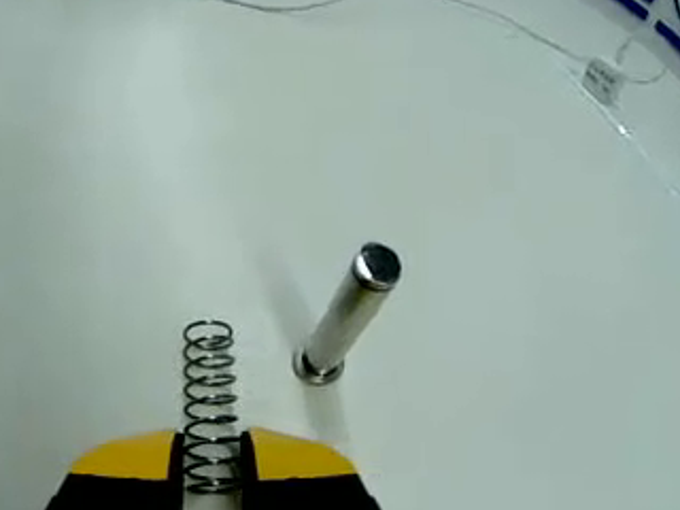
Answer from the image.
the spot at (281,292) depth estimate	159 mm.
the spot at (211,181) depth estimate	182 mm.
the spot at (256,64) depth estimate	248 mm.
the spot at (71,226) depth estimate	149 mm.
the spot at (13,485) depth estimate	91 mm.
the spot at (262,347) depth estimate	144 mm.
